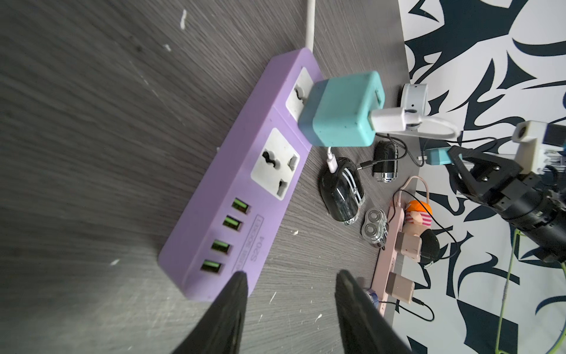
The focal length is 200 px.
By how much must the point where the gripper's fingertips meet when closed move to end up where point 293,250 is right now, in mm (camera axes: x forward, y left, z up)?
(103, -5, -24)

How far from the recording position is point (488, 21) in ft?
1.322

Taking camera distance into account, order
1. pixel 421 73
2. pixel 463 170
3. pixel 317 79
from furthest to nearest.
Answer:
pixel 421 73, pixel 463 170, pixel 317 79

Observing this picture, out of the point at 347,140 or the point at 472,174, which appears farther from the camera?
the point at 472,174

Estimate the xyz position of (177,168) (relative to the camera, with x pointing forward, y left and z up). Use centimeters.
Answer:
(10.9, 6.1, 0.1)

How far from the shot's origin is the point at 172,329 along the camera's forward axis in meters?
0.115

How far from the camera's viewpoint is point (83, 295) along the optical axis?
0.085m

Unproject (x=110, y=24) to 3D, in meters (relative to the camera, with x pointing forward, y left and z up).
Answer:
(0.083, 0.075, 0.058)

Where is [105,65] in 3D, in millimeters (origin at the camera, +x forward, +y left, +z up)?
(83, 77, 42)

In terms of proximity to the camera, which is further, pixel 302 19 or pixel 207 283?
pixel 302 19

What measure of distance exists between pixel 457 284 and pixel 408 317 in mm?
192

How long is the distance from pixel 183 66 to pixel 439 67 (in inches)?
25.46

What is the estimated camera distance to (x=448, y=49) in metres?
0.475

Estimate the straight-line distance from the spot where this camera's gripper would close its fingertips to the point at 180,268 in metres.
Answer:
0.051

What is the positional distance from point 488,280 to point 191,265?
903 mm

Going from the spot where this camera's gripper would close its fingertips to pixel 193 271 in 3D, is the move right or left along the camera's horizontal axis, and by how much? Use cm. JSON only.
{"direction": "left", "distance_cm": 4.3}

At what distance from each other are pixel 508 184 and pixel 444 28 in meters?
0.352

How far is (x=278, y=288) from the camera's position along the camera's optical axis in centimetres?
18.5

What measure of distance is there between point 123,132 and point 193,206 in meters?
0.046

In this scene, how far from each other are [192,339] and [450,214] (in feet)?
3.069

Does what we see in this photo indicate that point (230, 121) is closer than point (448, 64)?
Yes

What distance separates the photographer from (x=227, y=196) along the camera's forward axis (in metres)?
0.100

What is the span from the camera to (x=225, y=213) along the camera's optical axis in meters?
0.100

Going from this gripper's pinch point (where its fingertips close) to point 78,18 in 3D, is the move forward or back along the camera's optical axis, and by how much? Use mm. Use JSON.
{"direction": "back", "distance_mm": 19}

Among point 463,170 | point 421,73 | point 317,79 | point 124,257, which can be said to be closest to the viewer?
point 124,257

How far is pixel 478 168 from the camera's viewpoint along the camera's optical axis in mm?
322

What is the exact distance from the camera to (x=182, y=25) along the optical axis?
0.104 metres
